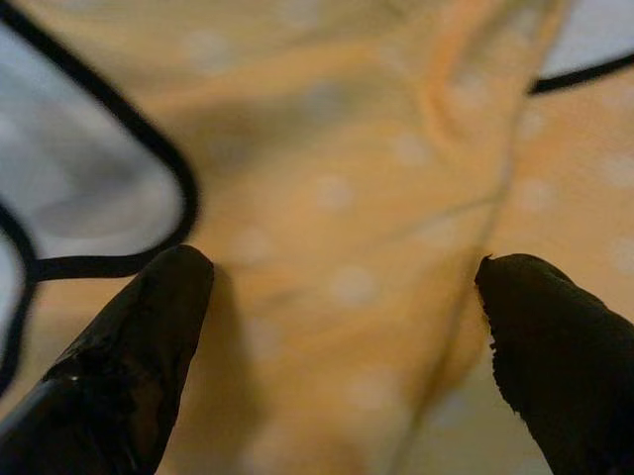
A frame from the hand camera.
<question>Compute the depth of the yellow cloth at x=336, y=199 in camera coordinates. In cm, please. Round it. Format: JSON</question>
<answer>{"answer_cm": 11}</answer>
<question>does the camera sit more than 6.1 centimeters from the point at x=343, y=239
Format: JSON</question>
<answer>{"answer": true}</answer>
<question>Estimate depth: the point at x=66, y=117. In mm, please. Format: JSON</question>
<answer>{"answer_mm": 112}</answer>
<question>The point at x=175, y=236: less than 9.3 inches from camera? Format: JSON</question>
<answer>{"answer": true}</answer>
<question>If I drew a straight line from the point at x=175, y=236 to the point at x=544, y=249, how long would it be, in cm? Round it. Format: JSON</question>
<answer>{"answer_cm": 11}</answer>
